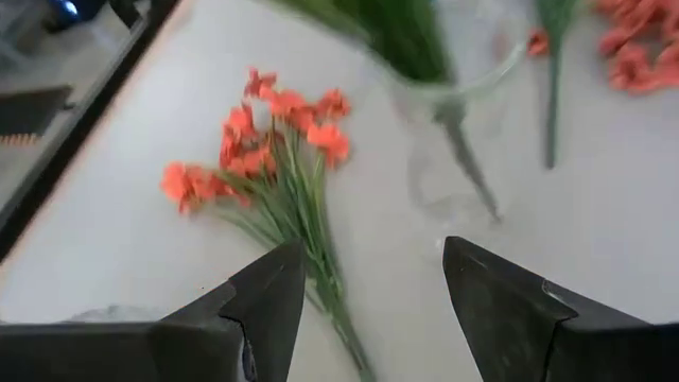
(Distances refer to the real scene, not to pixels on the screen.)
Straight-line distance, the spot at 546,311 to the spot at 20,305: sixteen inches.
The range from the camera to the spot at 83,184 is fourteen inches.
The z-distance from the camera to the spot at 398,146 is eleven inches.
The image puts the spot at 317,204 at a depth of ten inches.
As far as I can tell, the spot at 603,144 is nine inches from the camera.
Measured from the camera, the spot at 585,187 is eight inches away.
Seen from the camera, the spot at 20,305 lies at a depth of twelve inches.
